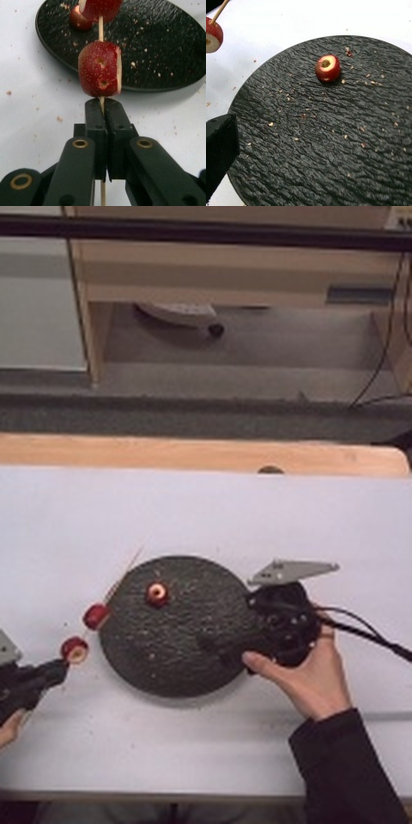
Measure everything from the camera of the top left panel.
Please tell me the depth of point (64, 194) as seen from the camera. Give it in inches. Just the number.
1.9
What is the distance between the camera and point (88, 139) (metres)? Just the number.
0.074
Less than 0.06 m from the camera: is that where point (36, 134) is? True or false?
false
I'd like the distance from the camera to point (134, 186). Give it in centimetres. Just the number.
7.3
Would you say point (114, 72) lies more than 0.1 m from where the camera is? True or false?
false
